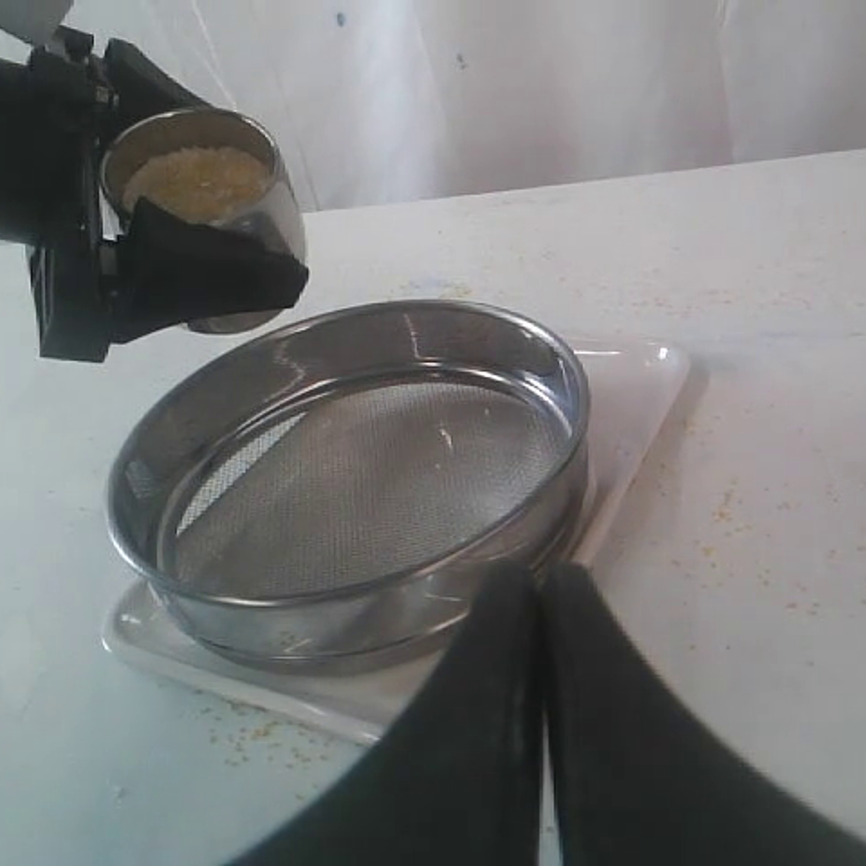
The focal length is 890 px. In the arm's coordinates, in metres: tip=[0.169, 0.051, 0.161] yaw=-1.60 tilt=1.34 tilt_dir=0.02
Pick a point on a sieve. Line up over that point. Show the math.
Sieve: at (354, 598)
Where the gripper would land: below the image
Gap right in the image ≈ -0.080 m
Gap up in the image ≈ 0.130 m
Image right, in the arm's axes = (cos(yaw), sin(yaw)) = (cos(-1.60), sin(-1.60)) = (-0.029, -1.000)
Image up, in the arm's axes = (-sin(yaw), cos(yaw)) = (1.000, -0.029)
Move = gap right × image right + gap up × image up = -0.080 × (-0.029, -1.000) + 0.130 × (1.000, -0.029) = (0.132, 0.076) m
Goal = tip + move = (0.169, 0.051) + (0.132, 0.076) = (0.301, 0.127) m
Distance to move = √(0.132² + 0.076²) = 0.152 m
Lined up before moving (within 0.02 m)? 0.152 ≥ 0.02, so no
